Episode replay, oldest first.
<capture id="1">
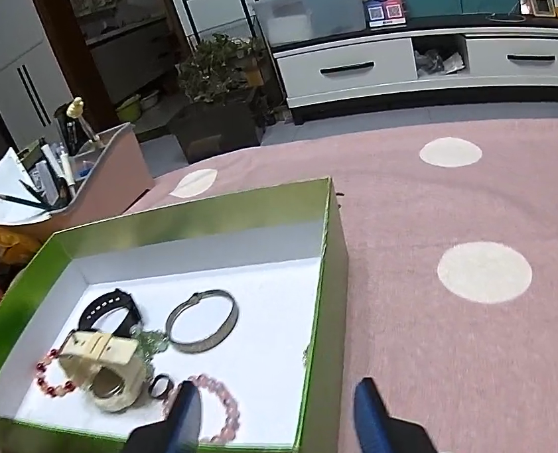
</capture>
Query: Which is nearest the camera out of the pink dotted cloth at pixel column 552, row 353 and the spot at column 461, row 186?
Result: the pink dotted cloth at pixel column 552, row 353
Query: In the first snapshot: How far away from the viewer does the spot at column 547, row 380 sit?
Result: 19 centimeters
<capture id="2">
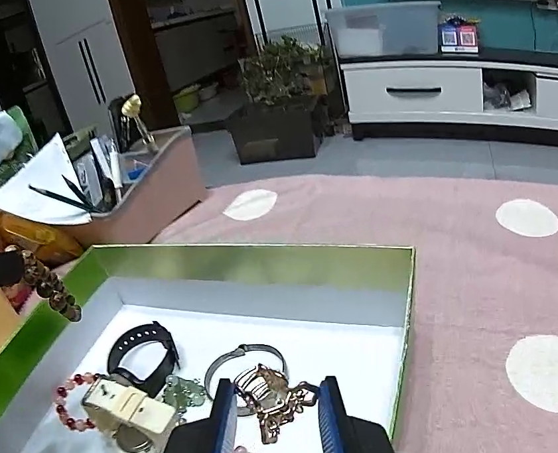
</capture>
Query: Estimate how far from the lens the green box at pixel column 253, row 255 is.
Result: 29 centimeters
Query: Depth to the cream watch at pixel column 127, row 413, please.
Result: 20 centimeters
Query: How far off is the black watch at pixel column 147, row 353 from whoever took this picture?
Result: 32 centimeters
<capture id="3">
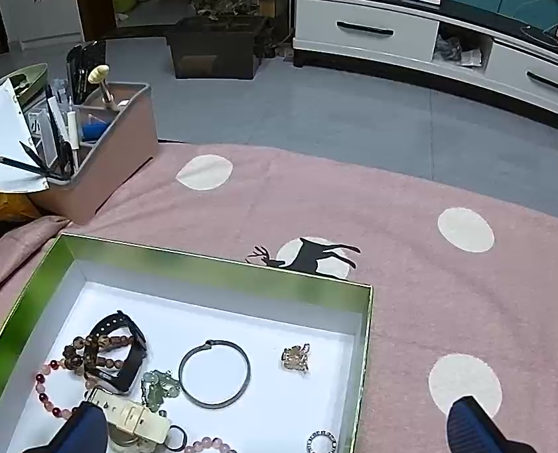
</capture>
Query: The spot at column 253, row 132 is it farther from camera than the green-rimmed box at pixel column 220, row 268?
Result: yes
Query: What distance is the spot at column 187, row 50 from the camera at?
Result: 164 centimeters
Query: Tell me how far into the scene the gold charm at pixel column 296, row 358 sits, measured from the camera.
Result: 33 centimeters
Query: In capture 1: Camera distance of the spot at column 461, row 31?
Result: 148 centimeters
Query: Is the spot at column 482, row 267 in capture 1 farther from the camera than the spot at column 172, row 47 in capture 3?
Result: no
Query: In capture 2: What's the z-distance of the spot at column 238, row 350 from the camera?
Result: 29 centimeters
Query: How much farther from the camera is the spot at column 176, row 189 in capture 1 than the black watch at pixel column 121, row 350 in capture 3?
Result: 20 centimeters
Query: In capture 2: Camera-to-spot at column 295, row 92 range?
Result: 193 centimeters
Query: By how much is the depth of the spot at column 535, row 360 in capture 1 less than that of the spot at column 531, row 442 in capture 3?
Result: 7 centimeters
